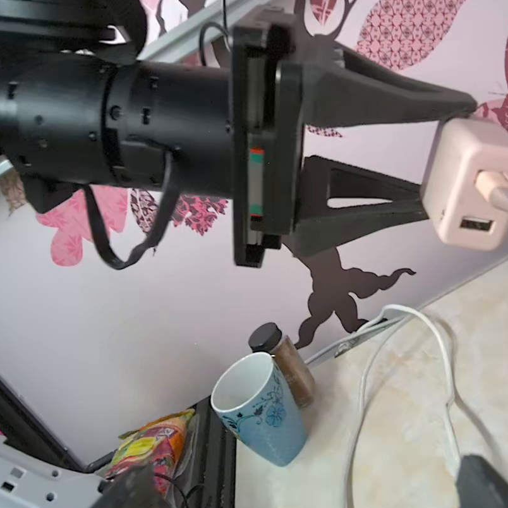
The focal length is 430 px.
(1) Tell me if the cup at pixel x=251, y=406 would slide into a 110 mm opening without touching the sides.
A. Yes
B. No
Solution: A. Yes
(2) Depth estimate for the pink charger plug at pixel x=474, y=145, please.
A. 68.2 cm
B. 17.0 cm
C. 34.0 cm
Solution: B. 17.0 cm
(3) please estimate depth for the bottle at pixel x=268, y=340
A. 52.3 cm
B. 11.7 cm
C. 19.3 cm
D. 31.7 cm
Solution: A. 52.3 cm
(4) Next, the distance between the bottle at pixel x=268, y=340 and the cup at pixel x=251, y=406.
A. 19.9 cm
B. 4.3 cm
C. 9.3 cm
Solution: C. 9.3 cm
